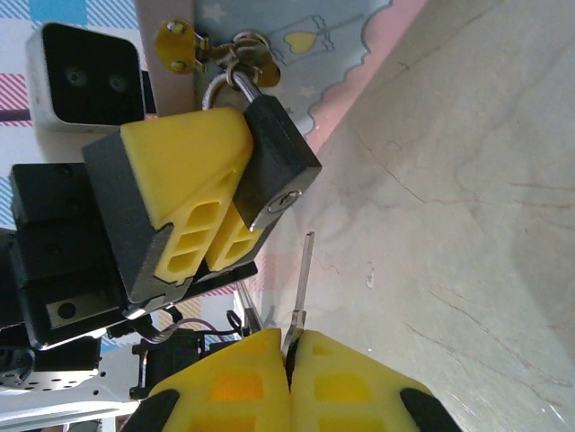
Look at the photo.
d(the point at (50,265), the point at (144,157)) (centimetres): 6.4
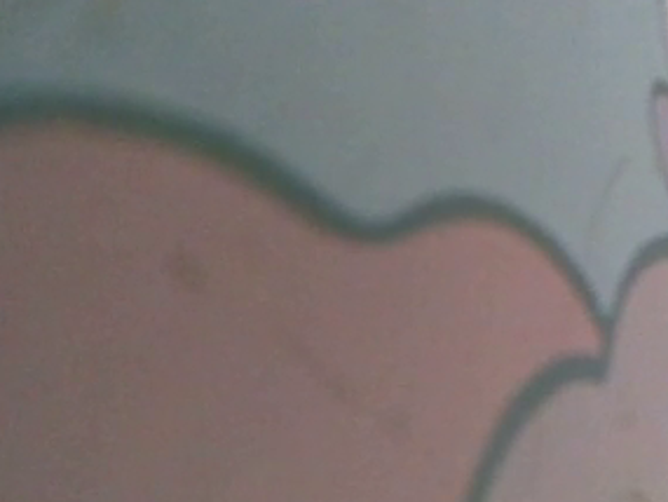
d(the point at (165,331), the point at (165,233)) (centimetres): 0.5
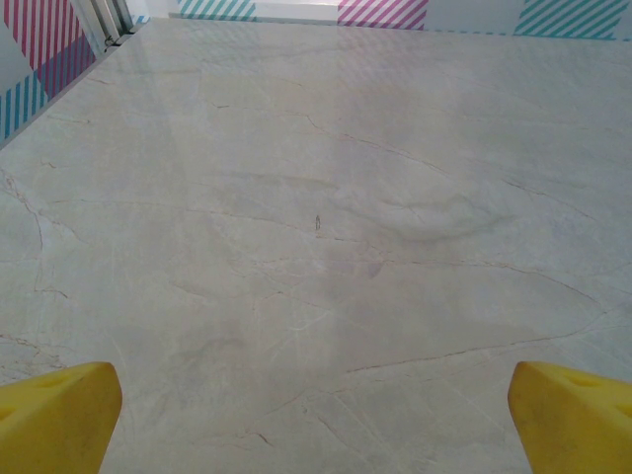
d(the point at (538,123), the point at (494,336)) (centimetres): 17.5
